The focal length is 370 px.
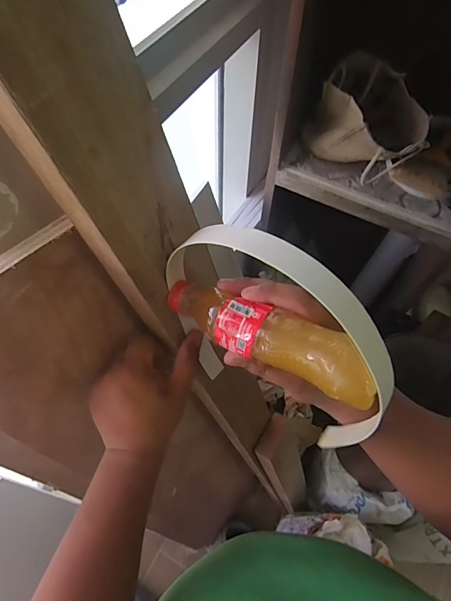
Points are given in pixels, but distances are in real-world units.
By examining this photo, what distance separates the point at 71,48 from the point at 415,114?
0.752 meters

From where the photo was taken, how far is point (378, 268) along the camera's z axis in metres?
1.234

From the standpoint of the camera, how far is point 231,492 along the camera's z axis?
1.052 meters

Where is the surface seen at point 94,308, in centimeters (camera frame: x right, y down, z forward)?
(-12.2, 0.7, 34.8)

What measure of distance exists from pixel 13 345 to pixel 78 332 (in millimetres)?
56

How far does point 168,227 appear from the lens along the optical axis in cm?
30.9

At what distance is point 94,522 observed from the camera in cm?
30.3

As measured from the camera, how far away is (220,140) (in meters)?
1.091

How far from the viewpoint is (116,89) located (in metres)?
0.231

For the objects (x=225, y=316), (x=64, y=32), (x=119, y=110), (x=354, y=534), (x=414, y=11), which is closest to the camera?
(x=64, y=32)

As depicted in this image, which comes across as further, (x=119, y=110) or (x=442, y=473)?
(x=442, y=473)

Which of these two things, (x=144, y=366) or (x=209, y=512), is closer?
(x=144, y=366)

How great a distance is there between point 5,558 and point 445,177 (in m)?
1.270

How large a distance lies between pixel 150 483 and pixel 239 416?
271mm

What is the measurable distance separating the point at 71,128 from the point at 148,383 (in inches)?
8.64

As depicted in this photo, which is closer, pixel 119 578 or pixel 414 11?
pixel 119 578

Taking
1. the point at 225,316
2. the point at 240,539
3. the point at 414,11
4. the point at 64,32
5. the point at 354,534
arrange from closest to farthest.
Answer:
the point at 64,32
the point at 225,316
the point at 240,539
the point at 354,534
the point at 414,11

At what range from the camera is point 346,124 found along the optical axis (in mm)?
732

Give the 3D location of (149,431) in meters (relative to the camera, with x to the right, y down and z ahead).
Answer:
(-0.070, 0.119, 0.339)

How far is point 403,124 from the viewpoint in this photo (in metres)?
0.782

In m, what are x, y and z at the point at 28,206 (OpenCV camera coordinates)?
(-0.157, -0.075, 0.298)

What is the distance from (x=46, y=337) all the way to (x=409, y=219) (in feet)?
2.354

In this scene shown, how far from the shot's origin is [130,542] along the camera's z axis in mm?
321
